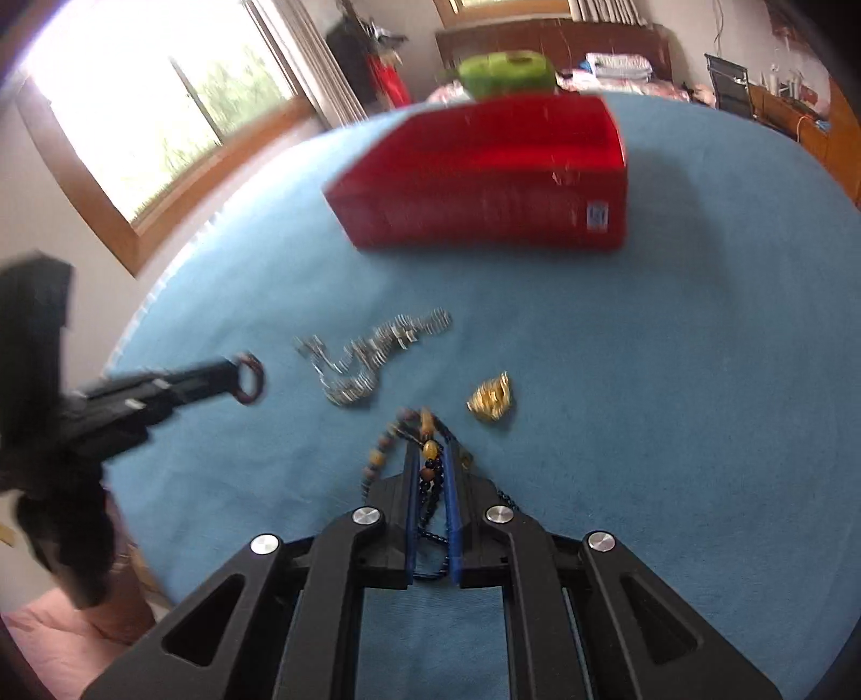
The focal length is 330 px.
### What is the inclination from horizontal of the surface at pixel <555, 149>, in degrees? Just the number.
3

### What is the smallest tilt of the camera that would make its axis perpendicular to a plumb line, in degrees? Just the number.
51

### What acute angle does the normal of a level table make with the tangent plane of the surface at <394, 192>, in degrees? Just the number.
2

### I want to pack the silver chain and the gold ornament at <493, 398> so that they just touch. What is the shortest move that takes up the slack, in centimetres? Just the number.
5.1

